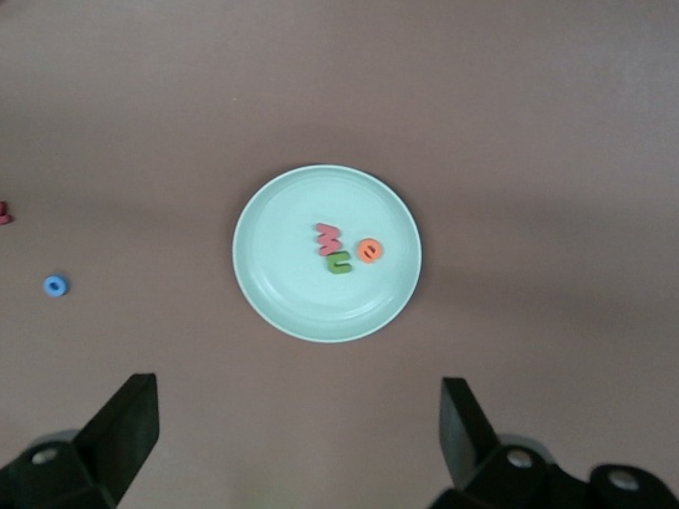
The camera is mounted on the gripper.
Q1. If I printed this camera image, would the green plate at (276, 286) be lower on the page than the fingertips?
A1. No.

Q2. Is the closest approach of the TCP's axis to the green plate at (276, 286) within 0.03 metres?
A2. No.

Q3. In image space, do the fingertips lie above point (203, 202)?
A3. No.

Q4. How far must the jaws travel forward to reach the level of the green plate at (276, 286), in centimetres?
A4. 37.1

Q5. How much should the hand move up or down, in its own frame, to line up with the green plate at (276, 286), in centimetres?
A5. down by 6.7

